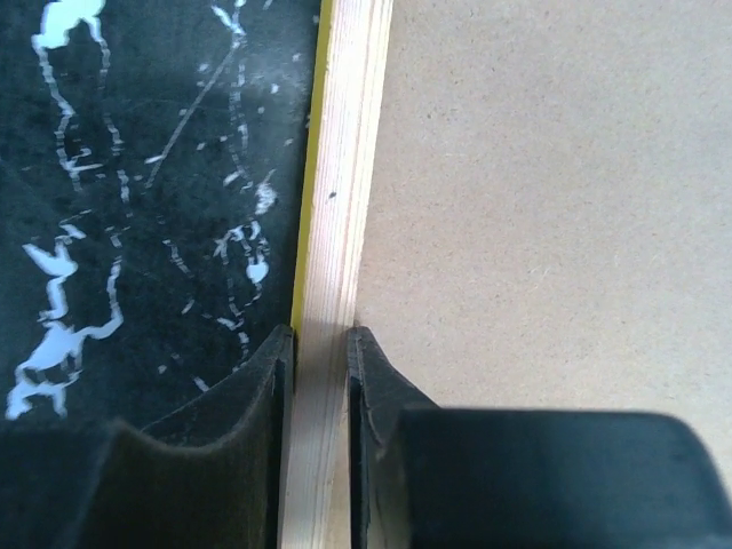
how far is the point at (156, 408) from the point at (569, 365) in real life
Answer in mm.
141 millimetres.

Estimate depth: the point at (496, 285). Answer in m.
0.16 metres.

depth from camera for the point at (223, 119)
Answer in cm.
14 centimetres.

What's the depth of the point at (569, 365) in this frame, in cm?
18 centimetres.

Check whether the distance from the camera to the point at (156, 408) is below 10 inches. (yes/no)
Yes.

